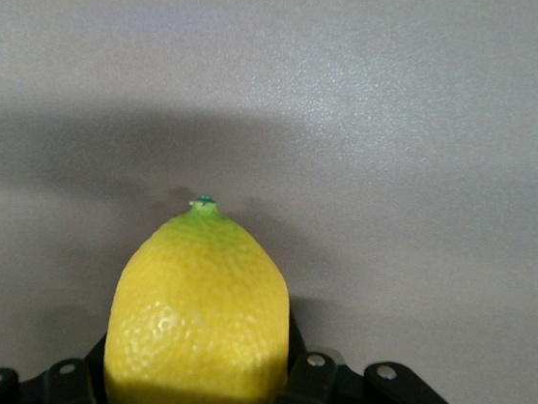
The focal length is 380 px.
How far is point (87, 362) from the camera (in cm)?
11.4
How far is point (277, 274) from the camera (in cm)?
12.2
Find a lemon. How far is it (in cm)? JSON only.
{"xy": [197, 345], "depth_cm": 9.7}
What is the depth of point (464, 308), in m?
0.152
